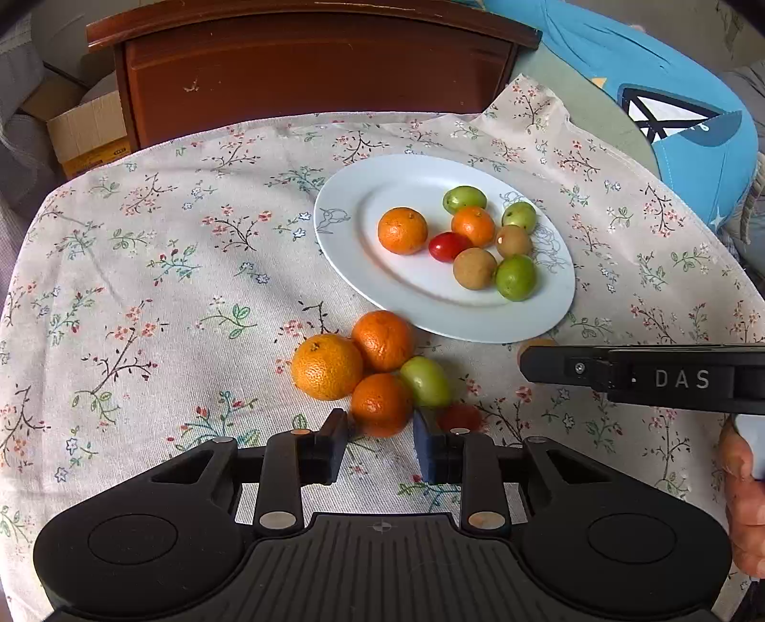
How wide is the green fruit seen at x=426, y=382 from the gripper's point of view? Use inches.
Around 0.7 inches.
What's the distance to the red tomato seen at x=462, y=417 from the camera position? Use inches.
Around 6.4 inches.
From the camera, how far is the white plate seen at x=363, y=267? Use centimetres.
Around 21.7 centimetres.
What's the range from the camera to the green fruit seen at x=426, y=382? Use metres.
Around 0.171 metres.
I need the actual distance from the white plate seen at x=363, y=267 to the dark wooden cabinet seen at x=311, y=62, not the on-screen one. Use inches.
Around 9.4 inches.
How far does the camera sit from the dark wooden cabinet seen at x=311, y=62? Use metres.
Around 0.273 metres.
